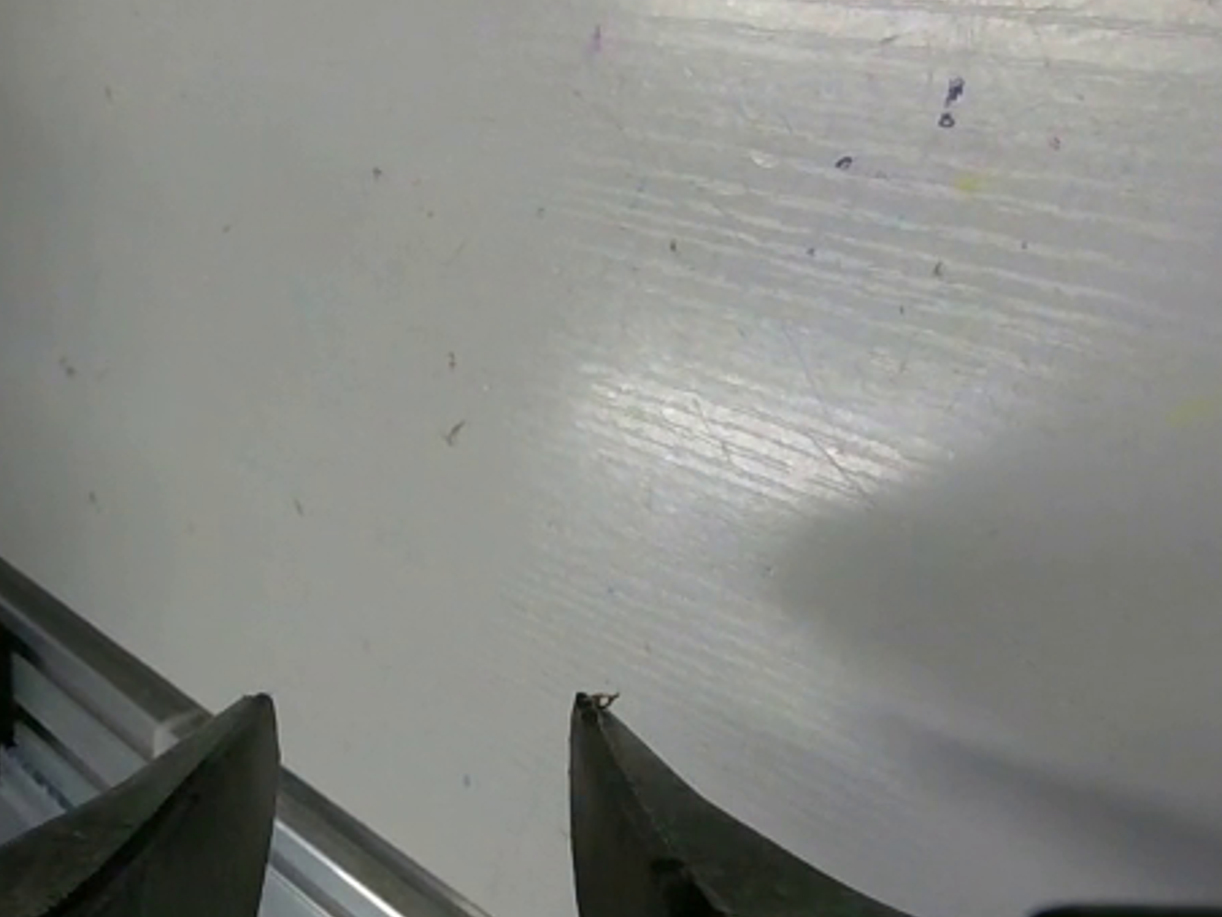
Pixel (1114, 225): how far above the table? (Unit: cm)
0.0 cm
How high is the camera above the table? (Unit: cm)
16.2 cm
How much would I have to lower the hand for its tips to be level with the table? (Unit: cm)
6.5 cm
